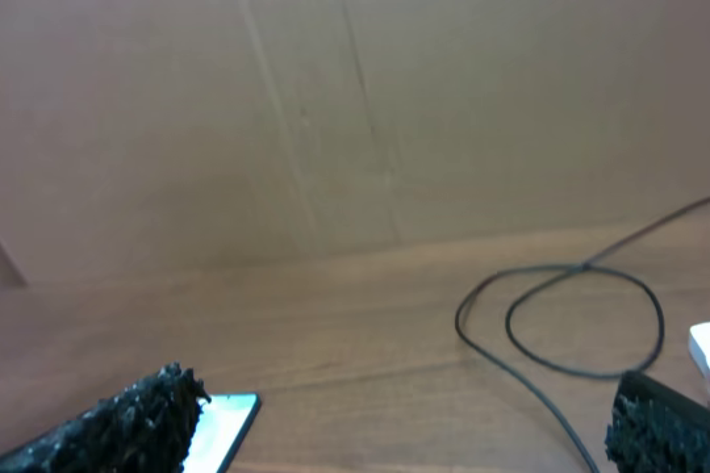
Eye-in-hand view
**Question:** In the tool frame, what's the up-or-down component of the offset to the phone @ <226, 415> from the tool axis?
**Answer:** 274 millimeters down.

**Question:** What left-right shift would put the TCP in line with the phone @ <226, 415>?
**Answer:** 186 millimeters left.

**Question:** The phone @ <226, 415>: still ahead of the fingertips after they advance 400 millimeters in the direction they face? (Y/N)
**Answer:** N.

